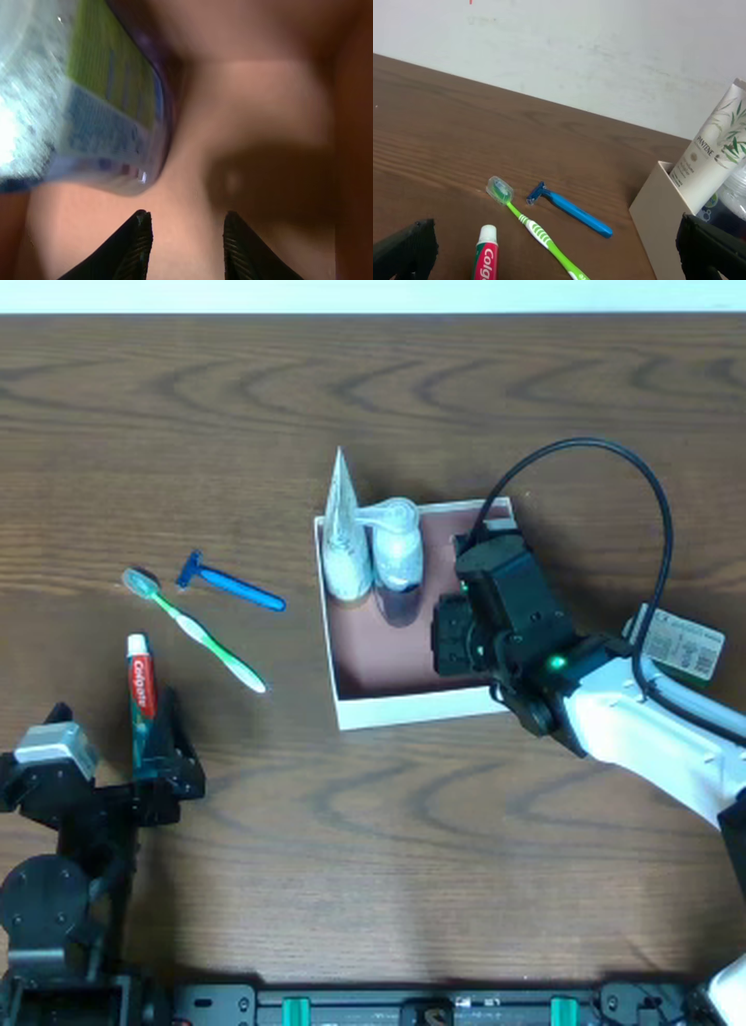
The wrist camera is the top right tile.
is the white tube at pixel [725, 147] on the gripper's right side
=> Yep
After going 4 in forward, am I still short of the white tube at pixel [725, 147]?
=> Yep
